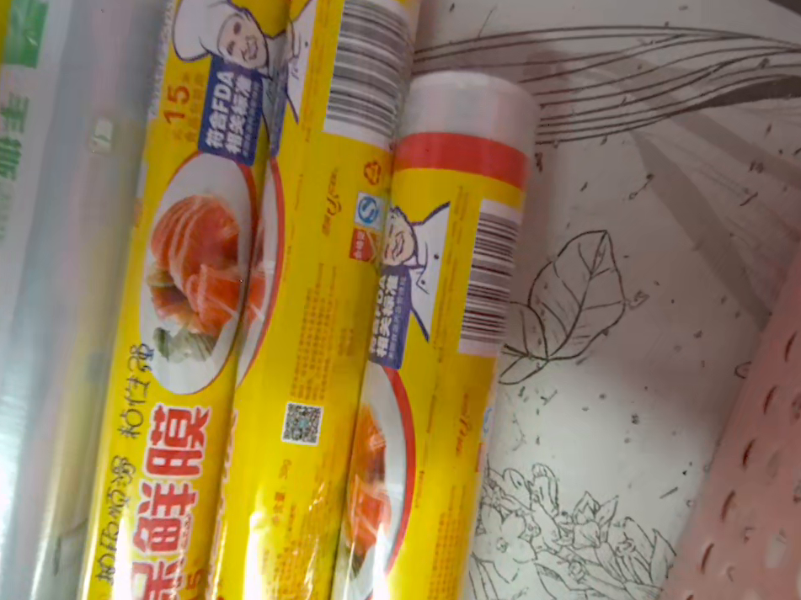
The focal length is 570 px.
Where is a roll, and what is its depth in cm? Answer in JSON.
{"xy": [466, 141], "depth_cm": 15.3}
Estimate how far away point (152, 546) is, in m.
0.17
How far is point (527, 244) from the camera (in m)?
0.19
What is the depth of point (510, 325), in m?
0.19
